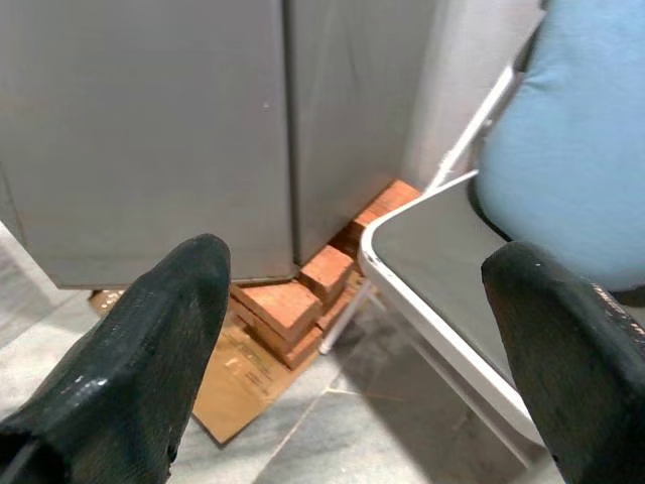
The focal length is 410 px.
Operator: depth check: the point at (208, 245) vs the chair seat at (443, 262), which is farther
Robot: The chair seat at (443, 262)
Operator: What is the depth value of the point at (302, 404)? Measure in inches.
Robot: 32.8 inches
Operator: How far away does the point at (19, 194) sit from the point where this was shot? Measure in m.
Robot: 0.591 meters
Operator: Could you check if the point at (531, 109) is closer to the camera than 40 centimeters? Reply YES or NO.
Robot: NO
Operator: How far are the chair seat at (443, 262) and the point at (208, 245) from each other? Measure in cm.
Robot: 50.6 centimeters
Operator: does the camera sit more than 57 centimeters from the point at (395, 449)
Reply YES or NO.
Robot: YES
